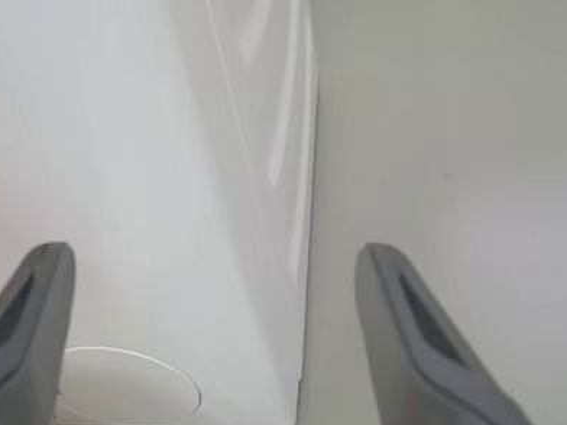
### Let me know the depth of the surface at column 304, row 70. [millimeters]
about 605 mm

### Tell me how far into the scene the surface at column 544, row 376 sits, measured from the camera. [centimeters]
about 49.7 cm

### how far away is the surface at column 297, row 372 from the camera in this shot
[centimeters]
about 46.5 cm

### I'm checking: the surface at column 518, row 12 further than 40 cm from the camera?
yes

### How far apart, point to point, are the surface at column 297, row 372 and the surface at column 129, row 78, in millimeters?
about 260 mm

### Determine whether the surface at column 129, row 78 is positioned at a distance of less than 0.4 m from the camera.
yes

